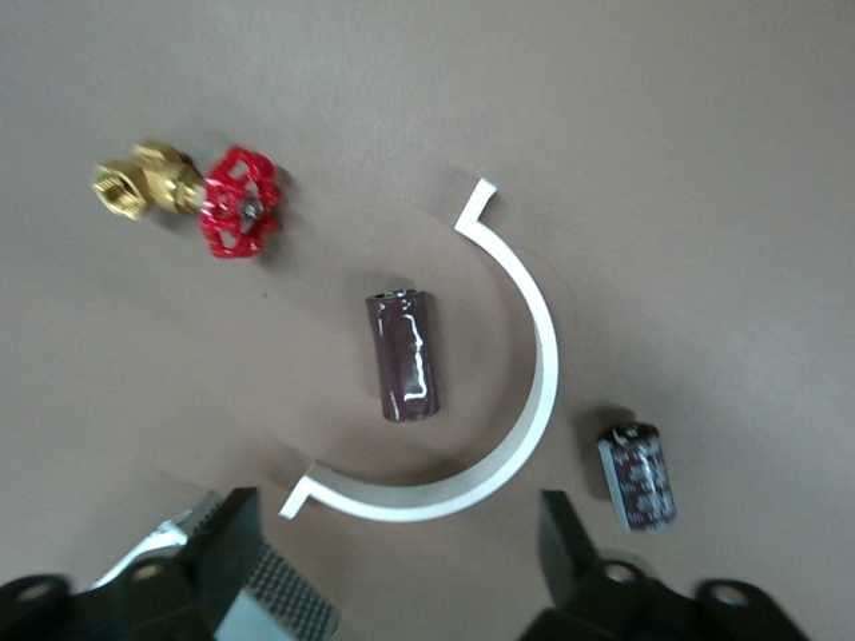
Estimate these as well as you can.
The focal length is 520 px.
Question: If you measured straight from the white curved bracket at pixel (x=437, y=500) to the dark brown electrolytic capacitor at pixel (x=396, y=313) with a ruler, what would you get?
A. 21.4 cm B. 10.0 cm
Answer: B

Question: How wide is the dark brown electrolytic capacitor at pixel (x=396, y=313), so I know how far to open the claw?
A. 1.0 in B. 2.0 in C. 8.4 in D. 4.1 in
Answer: A

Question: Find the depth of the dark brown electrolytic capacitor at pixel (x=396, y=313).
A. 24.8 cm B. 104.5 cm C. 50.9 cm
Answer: A

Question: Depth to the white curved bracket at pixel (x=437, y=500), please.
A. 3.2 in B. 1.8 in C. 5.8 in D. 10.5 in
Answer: D

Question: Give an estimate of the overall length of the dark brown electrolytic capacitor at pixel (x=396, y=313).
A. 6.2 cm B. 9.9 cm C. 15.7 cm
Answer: A

